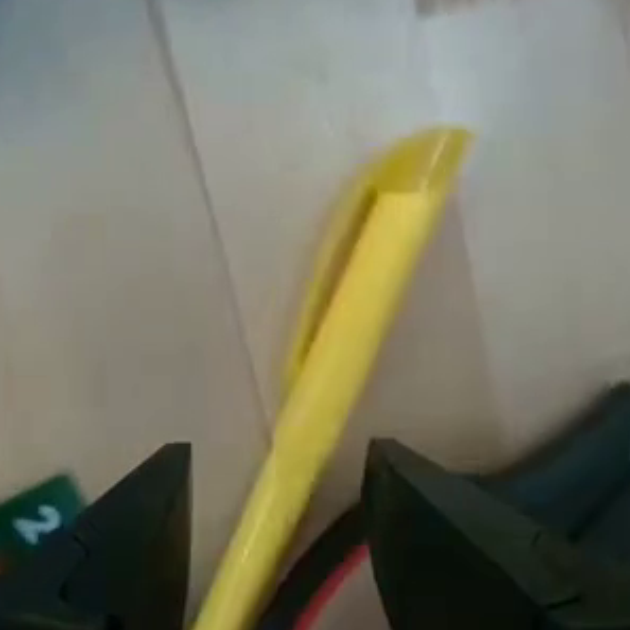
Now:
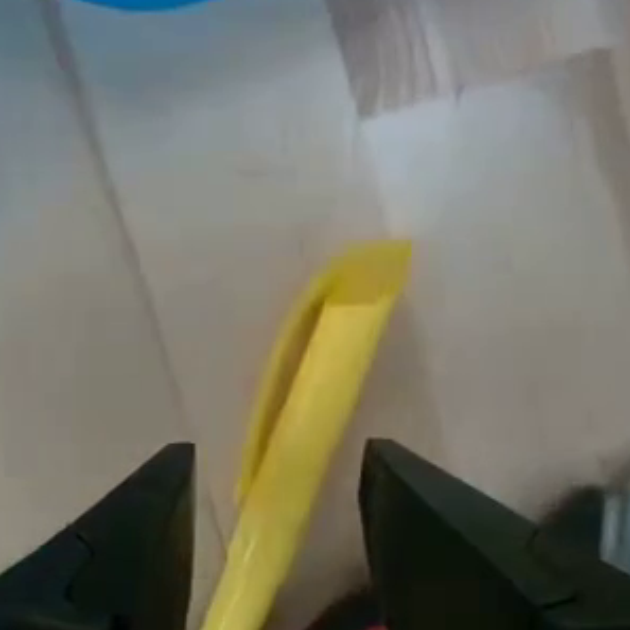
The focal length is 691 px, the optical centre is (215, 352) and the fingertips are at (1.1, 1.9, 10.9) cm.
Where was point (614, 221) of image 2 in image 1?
out of view
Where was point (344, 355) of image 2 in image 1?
[396, 239]
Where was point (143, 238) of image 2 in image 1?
[203, 126]
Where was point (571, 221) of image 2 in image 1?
[618, 124]
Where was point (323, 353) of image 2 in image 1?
[375, 241]
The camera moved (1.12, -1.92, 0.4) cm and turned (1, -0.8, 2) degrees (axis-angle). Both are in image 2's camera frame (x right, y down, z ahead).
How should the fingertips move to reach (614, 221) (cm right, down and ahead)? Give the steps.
Match in image 1: out of view, so can't triangulate
Estimated depth ≈ 12.2 cm
Right of the camera = (x − centre x) × depth ÷ focal length = (614 − 215) × 12.2 ÷ 691 = 7.0 cm
Down from the camera = (y − centre y) × depth ÷ focal length = (221 − 352) × 12.2 ÷ 691 = -2.3 cm
Offset = (right, down, depth) − fingertips = (7.0, -2.3, 12.2) − (1.1, 1.9, 10.9) = (5.9, -4.2, 1.3) cm
If I closed now, would that point be between the fingertips? no
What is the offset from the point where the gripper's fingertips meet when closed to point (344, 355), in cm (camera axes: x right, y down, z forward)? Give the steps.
Match in image 1: (396, 239)
Lens distortion: small
Corrected for the turn = (396, 239) rotated by (-1, 0.8, -2) degrees = (402, 245)
Parallax in y = 245 − 355 = -110 px
Pixels from centre = 245 − 352 = -107 px
Depth = (focal length × move down − pixels from centre × move ahead) ÷ parallax = (691 × (-1.92) − (-107) × 0.4) ÷ (-110) = (-1326.72 − (-42.8)) ÷ (-110) = -1283.92 ÷ (-110) = 11.7 cm
Right of the camera = (x − centre x) × depth ÷ focal length = (344 − 215) × 11.7 ÷ 691 = 2.2 cm
Down from the camera = (y − centre y) × depth ÷ focal length = (355 − 352) × 11.7 ÷ 691 = 0.1 cm
Offset = (right, down, depth) − fingertips = (2.2, 0.1, 11.7) − (1.1, 1.9, 10.9) = (1.1, -1.8, 0.8) cm
If I closed now, would that point be between the fingertips? maybe
